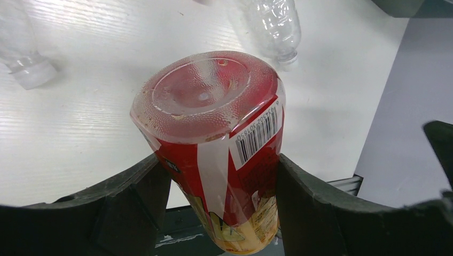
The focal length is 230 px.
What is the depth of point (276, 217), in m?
0.164
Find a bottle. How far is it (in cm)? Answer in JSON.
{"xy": [208, 109], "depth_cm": 9.6}
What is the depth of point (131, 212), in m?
0.086
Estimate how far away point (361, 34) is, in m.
0.509
